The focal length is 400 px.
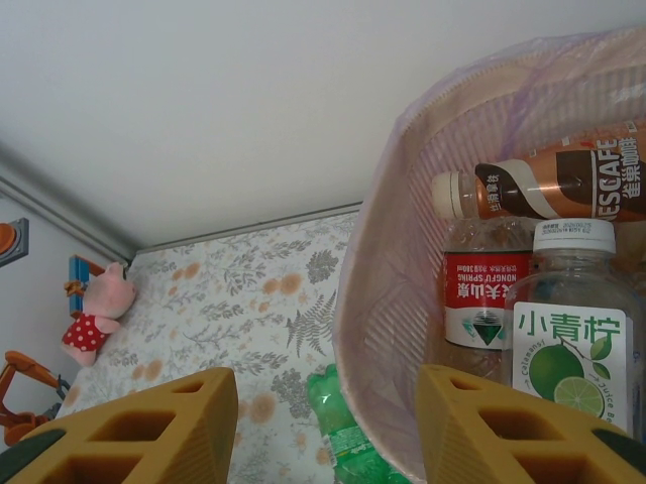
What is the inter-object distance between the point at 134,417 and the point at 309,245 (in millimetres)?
611

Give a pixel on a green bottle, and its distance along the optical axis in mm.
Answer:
[342,445], 407 mm

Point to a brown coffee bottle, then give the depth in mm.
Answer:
[565,188], 222 mm

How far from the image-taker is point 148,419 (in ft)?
0.236

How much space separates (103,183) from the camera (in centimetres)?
83.2

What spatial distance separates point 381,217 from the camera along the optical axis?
0.231 metres

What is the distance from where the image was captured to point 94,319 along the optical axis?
2.591 feet

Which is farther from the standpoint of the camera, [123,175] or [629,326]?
[123,175]

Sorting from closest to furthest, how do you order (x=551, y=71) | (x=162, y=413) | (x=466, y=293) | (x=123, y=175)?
(x=162, y=413) → (x=551, y=71) → (x=466, y=293) → (x=123, y=175)

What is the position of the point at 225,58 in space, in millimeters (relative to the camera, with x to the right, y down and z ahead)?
(-133, -247, 536)

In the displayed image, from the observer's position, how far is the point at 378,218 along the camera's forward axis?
229 mm

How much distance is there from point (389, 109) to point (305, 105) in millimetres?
121

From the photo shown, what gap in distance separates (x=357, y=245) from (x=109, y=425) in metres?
0.159

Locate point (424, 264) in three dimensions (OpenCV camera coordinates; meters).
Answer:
(0.068, 0.016, 0.270)

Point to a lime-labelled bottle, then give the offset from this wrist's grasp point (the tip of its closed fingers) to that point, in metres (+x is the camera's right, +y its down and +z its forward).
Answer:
(576, 349), offset (0.130, 0.022, 0.111)

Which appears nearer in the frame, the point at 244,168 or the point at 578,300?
the point at 578,300

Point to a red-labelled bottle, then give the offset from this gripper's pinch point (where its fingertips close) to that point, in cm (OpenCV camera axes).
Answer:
[487,292], offset (10.7, 0.0, 16.7)

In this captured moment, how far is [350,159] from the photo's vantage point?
65.1 centimetres

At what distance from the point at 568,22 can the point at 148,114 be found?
0.594 m

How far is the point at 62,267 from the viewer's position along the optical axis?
877mm

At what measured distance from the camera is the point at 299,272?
25.85 inches
